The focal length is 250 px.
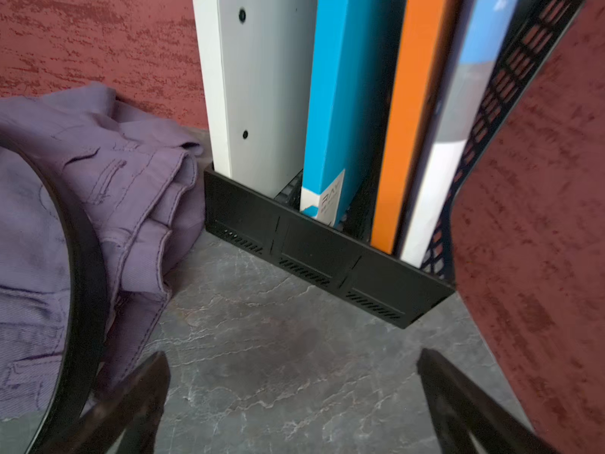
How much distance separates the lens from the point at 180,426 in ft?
0.64

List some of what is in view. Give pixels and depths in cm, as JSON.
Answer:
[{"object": "belt", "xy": [87, 255], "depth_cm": 18.1}]

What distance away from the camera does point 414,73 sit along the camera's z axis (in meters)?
0.16

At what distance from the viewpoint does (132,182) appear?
0.24 metres

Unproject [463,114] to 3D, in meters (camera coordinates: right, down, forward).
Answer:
(0.096, -0.063, 0.156)

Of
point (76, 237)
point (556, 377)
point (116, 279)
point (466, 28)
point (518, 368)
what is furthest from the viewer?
point (518, 368)

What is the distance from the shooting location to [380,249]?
0.769 ft

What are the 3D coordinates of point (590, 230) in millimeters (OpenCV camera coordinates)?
(279, 3, 258)

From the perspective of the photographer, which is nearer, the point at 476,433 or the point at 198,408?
the point at 476,433

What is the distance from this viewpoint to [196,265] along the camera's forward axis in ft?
0.92

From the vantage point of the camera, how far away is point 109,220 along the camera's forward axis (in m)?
0.22

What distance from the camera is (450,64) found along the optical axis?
15.8cm

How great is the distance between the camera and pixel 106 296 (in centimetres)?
19.0

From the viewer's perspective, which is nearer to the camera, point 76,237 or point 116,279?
point 76,237

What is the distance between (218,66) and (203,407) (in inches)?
9.88

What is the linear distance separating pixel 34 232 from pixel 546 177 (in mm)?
514

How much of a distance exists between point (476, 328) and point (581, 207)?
15.8 centimetres

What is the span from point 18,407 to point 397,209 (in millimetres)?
318
